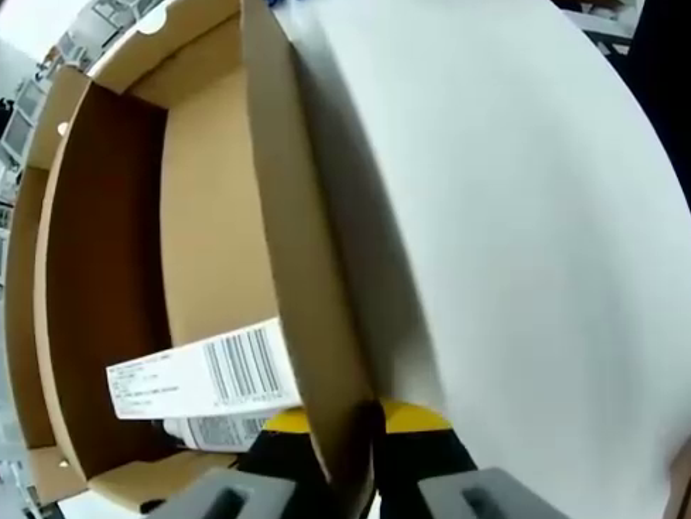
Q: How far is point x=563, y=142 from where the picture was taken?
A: 13.2 centimeters, roughly.
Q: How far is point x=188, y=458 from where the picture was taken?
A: 12.2 centimeters, roughly.
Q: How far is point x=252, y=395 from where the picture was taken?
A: 8.6 centimeters, roughly.
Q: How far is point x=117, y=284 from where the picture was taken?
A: 15.5 centimeters, roughly.
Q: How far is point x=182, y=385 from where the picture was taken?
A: 9.3 centimeters, roughly.
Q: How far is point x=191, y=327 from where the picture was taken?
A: 16.6 centimeters, roughly.
